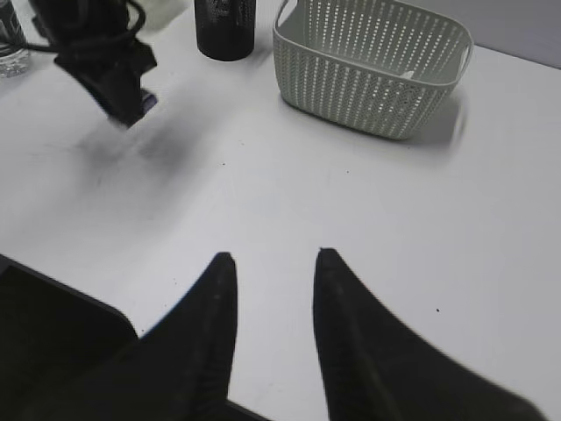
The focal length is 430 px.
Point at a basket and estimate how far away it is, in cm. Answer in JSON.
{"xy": [361, 44], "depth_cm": 54.9}
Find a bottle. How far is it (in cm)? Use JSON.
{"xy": [14, 59], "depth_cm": 48.6}
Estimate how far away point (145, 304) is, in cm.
34.3
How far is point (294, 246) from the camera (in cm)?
38.7
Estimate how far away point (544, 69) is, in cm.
59.8
